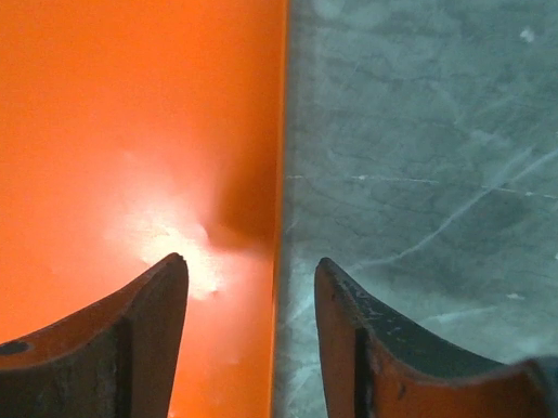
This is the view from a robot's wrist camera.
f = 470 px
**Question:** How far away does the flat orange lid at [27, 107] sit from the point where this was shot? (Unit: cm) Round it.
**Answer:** 17 centimetres

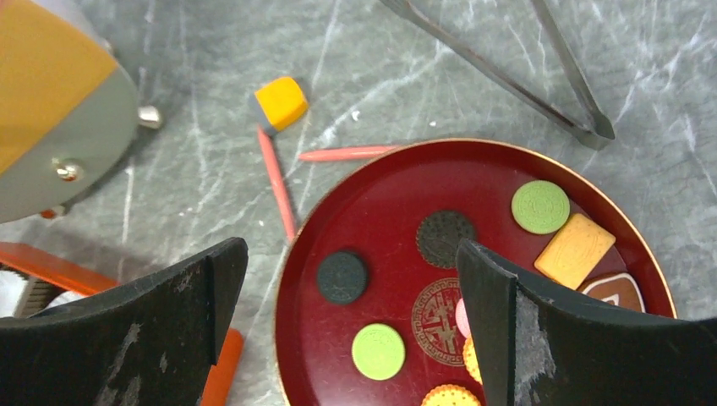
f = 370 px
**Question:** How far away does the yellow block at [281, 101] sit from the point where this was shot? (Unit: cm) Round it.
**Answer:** 36 centimetres

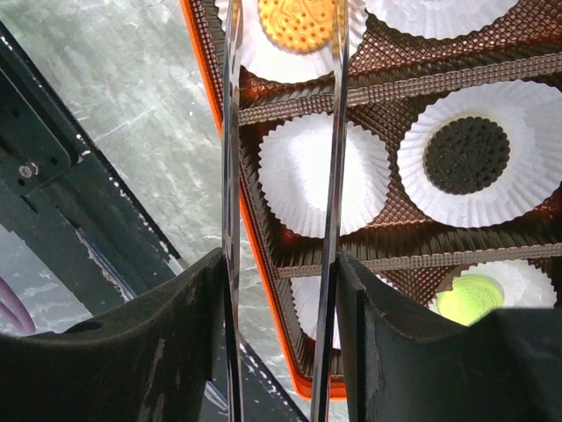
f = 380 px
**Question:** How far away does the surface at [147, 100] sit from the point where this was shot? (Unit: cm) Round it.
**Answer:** 27 centimetres

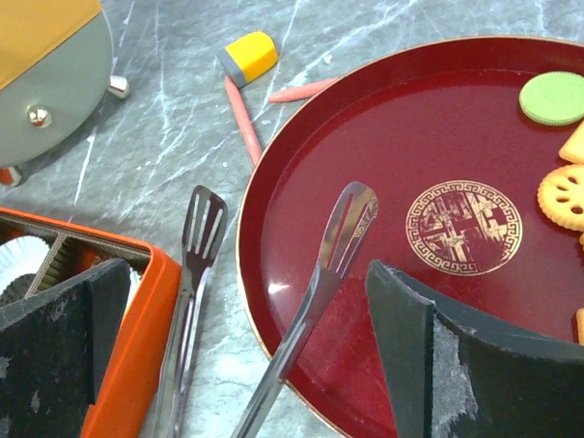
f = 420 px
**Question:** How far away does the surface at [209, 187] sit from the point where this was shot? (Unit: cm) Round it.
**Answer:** 36 centimetres

